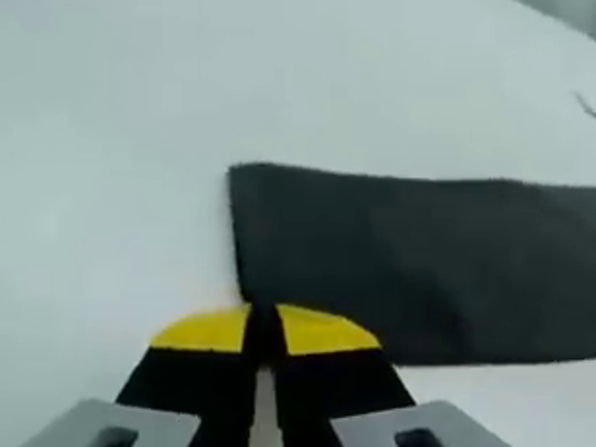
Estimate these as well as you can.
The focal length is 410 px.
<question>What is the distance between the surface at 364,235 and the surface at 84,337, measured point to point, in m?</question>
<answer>0.117 meters</answer>
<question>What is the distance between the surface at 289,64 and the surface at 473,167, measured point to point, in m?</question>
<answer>0.155 meters</answer>
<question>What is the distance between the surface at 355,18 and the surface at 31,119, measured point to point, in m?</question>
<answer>0.339 meters</answer>
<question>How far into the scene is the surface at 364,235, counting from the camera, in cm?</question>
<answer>17.4 centimeters</answer>
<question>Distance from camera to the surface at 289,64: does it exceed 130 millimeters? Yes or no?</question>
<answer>yes</answer>
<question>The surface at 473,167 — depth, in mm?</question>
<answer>247 millimeters</answer>
